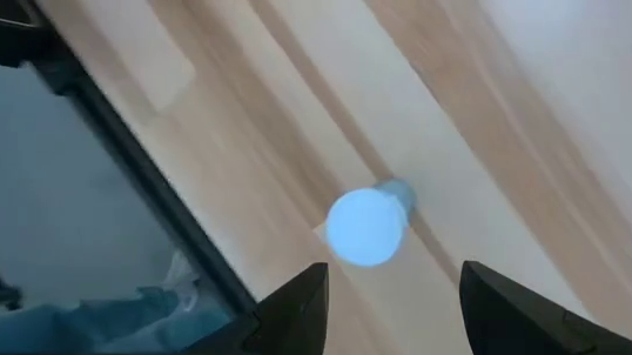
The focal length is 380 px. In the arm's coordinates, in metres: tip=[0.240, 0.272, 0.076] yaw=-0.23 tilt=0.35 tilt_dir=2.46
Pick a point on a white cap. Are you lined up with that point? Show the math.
White cap: at (365, 226)
Spot straight below the gripper: (435, 218)
Error right in the picture ≈ -0.015 m
Error up in the picture ≈ 0.010 m (measured in the arm's xy plane; from this camera angle, the point appears below the landing spot)
Picture right, in the arm's axes = (cos(yaw), sin(yaw)) = (cos(-0.23), sin(-0.23)) = (0.974, -0.228)
Picture up, in the arm's axes = (-sin(yaw), cos(yaw)) = (0.228, 0.974)
Move = error right × picture right + error up × picture up = -0.015 × (0.974, -0.228) + 0.010 × (0.228, 0.974) = (-0.012, 0.013) m
Target = tip + move = (0.240, 0.272) + (-0.012, 0.013) = (0.228, 0.285) m
Length of the move = √((-0.012)² + 0.013²) = 0.018 m
Lined up (within 0.02 m)? 0.018 < 0.02, so yes
